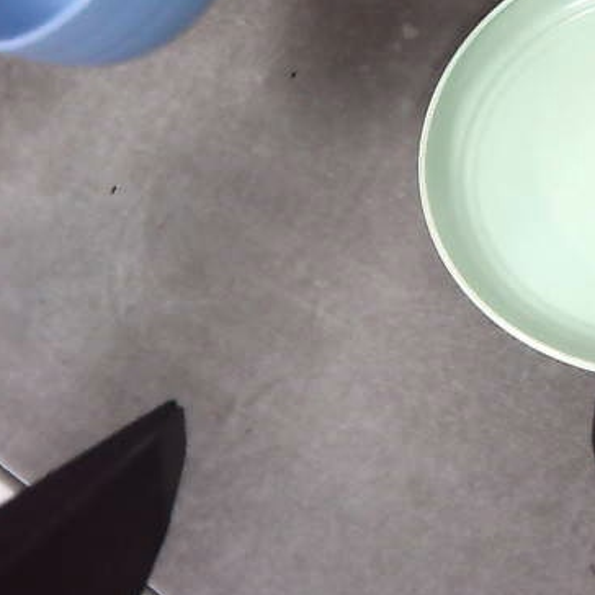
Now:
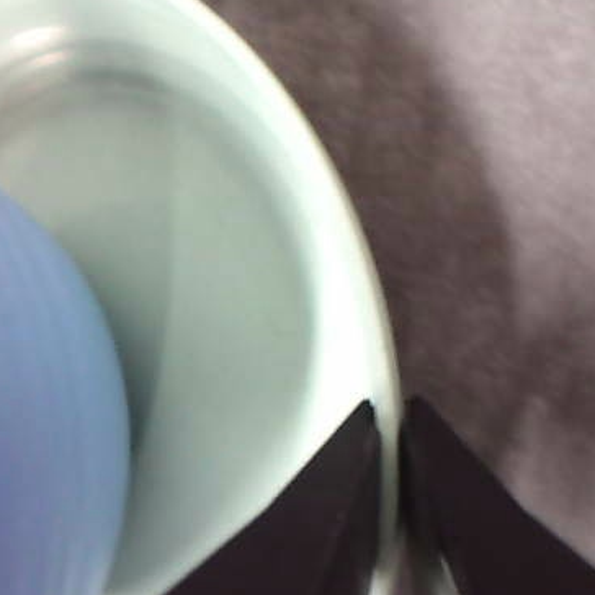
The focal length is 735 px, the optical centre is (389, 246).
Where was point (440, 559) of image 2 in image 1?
on the gripper
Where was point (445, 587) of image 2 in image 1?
on the gripper
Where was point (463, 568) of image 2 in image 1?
on the gripper
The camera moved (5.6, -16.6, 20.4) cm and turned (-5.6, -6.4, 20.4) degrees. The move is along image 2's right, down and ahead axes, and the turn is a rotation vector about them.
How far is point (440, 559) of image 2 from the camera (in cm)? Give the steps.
In image 1: it moves with the camera, so can't triangulate
Depth by eye ≈ 8.8 cm
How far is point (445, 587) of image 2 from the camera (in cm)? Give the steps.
In image 1: it moves with the camera, so can't triangulate
Depth by eye ≈ 8.5 cm
